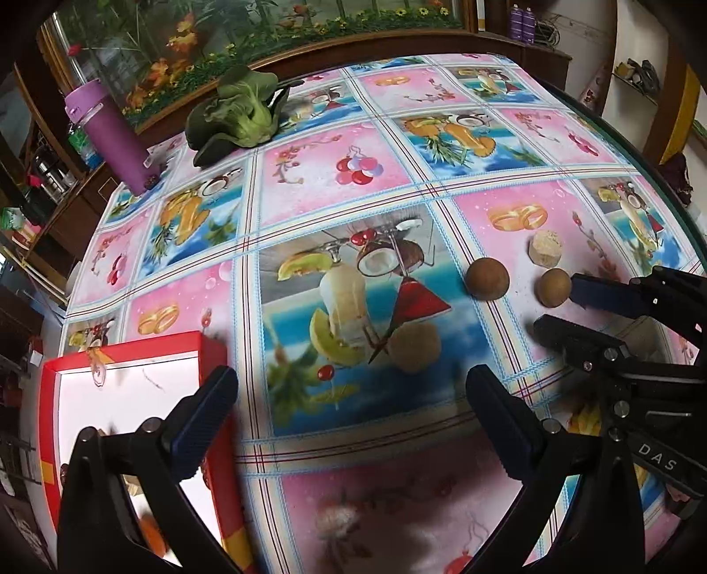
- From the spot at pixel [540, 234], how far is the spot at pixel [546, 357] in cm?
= 7.6
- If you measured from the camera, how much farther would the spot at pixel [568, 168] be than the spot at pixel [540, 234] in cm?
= 4.0
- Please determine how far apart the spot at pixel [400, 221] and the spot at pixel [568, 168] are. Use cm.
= 19.0
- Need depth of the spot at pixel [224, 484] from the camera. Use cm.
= 9.7
